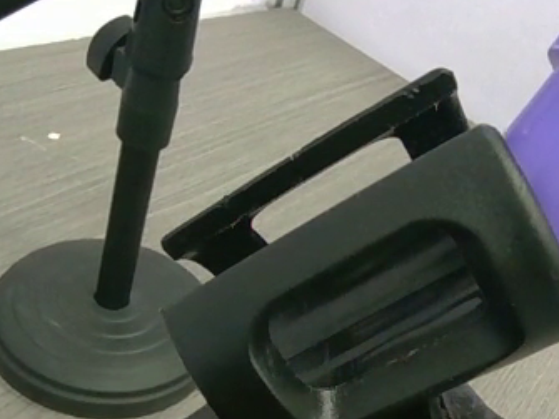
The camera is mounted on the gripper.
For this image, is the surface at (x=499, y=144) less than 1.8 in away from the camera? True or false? false
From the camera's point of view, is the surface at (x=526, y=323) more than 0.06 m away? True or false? true
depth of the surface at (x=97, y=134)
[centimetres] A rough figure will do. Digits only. 51
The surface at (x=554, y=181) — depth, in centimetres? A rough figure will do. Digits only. 8
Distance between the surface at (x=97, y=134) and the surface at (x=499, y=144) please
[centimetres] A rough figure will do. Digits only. 46
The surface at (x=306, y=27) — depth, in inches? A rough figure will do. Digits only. 31
